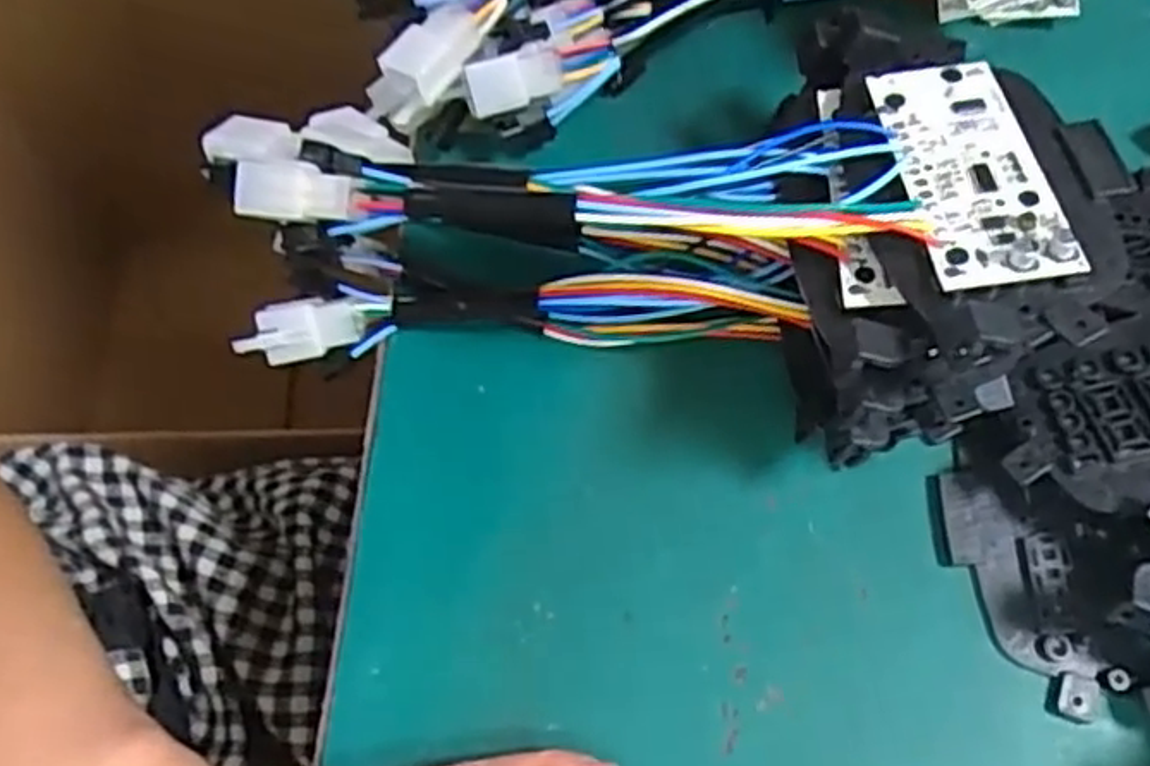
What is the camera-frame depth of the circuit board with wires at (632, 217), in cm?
29.8
